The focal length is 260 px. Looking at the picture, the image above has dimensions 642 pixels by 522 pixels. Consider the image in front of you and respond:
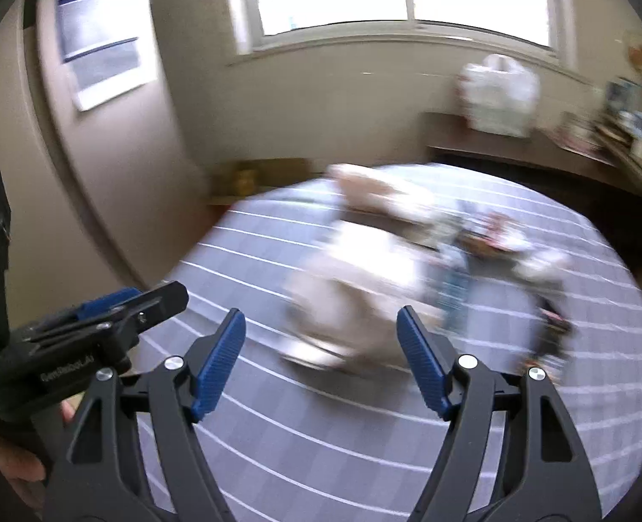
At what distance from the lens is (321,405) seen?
0.16 meters

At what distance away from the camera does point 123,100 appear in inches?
19.69

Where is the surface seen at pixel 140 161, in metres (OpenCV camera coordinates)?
(-0.583, -0.307, 0.645)

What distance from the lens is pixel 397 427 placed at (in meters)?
0.14

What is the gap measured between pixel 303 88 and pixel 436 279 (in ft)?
3.34

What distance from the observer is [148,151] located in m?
0.66

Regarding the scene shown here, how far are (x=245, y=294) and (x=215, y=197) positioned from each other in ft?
3.58

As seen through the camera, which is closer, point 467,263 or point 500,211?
point 467,263

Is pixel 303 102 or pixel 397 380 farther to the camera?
pixel 303 102

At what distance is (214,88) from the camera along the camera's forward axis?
0.97m

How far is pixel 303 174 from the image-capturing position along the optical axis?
1.23 metres

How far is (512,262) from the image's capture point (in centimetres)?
21.4

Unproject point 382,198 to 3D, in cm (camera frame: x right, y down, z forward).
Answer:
(6.5, -6.5, 26.3)

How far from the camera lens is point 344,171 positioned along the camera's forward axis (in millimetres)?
278

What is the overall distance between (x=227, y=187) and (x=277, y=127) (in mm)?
364

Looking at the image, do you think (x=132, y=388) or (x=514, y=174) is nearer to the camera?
(x=132, y=388)

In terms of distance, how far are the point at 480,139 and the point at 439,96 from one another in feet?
1.06
